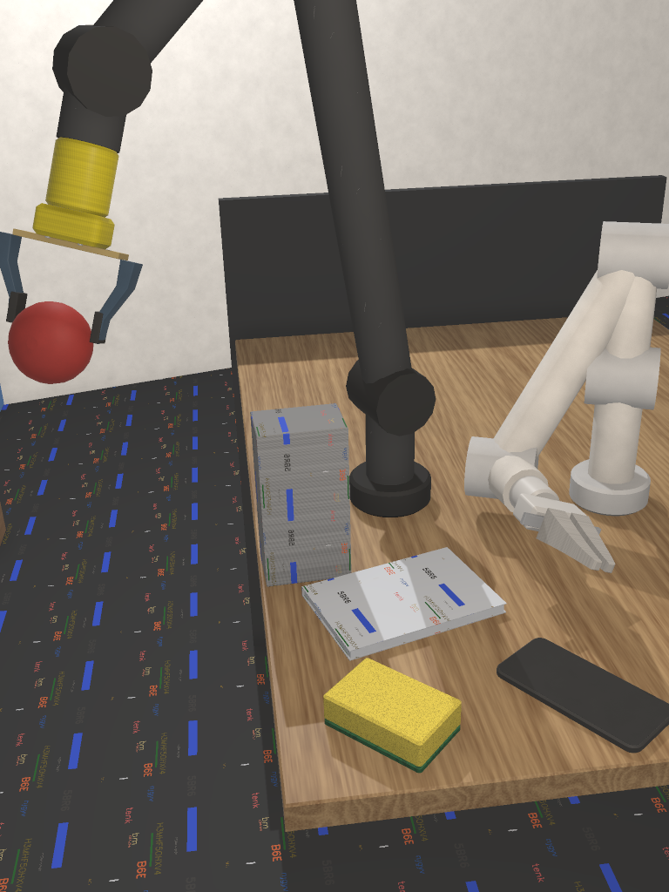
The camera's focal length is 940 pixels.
(1) Give me the depth of the sponge near (393, 714). Give it in centimeters. Digits only.
Solution: 78.3
(2) I need to know which of the spot at (458, 289) and the spot at (39, 318) is farther from the camera.
Solution: spot at (458, 289)
(3) What depth would a depth sensor at the camera report for the phone near (586, 694)? Give it in centimeters. Digits only.
Solution: 83.5
